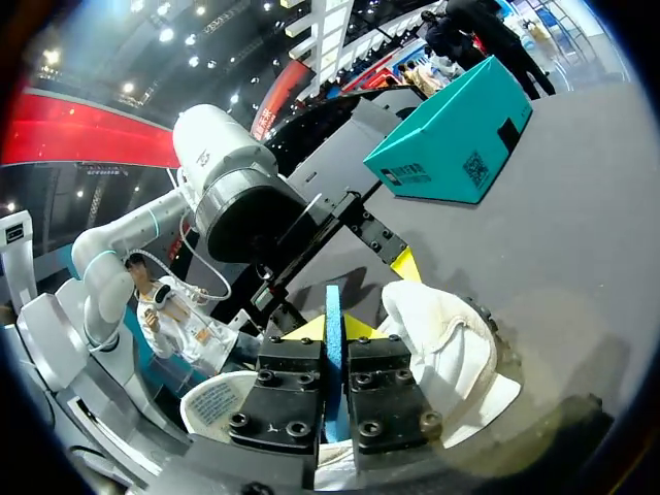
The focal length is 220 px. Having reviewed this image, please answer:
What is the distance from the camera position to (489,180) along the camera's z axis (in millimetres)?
265

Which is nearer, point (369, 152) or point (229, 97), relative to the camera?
point (369, 152)

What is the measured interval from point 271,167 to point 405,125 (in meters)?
0.536

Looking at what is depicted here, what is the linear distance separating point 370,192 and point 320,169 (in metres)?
0.658

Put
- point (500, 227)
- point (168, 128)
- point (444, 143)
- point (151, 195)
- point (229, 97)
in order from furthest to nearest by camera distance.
point (229, 97) → point (151, 195) → point (168, 128) → point (444, 143) → point (500, 227)

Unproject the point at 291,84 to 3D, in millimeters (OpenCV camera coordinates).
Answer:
(-1317, -4939, 5663)

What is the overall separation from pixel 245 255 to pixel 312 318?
1.171ft

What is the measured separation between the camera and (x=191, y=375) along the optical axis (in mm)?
1515

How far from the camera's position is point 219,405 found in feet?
0.309

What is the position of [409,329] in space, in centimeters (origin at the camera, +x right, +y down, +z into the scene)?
(3.7, 4.3, 9.3)

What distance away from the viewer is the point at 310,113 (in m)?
2.314

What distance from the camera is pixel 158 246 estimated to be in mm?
4137

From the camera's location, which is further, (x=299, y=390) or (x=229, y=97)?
(x=229, y=97)

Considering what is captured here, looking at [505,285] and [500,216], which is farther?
[500,216]

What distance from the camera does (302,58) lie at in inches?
223.48

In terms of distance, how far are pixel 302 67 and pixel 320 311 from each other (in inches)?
305.80

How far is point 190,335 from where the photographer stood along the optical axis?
104.2 centimetres

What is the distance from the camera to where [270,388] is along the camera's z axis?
2.43 inches

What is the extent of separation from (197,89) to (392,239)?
6.559 meters

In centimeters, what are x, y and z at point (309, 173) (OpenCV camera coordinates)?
(-25.8, -73.8, 242.3)

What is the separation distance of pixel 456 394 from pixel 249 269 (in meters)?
2.791

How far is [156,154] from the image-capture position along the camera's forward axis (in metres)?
4.037

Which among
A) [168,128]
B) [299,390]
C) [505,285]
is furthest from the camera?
[168,128]
